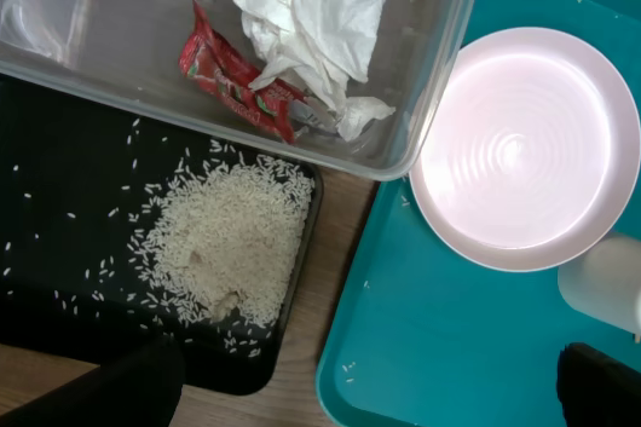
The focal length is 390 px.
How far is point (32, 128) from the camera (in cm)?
29.1
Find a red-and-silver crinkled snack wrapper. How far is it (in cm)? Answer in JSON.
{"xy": [214, 65], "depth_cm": 24.8}
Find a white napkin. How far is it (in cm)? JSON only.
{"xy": [313, 36], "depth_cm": 24.8}
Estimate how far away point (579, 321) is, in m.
0.346
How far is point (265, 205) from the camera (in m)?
0.310
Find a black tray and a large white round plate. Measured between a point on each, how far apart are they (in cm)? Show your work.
Black tray: pixel (55, 133), depth ≈ 29.2 cm
Large white round plate: pixel (525, 168), depth ≈ 32.1 cm
Offset across the image ≈ 36.5 cm
Depth offset = 32.1 − 29.2 = 2.9 cm
Distance = √(offset across the image² + depth offset²) = √(36.5² + 2.9²) = 36.6 cm
